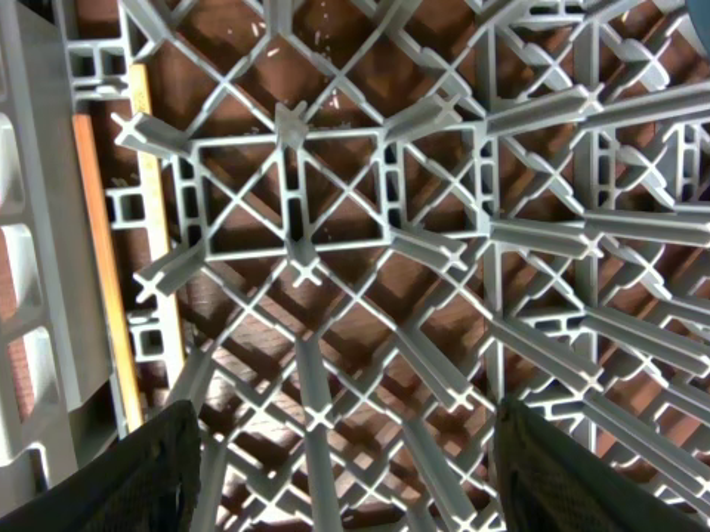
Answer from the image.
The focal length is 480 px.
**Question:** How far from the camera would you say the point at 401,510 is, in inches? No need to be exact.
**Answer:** Around 11 in

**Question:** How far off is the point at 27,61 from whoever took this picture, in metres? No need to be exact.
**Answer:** Around 0.18 m

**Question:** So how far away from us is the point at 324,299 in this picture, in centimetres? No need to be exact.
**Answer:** Around 26 cm

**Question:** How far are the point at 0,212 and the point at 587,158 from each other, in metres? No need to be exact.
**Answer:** Around 0.27 m

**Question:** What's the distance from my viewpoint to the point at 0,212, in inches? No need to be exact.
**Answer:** Around 6 in

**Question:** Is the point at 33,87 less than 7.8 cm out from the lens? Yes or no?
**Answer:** No

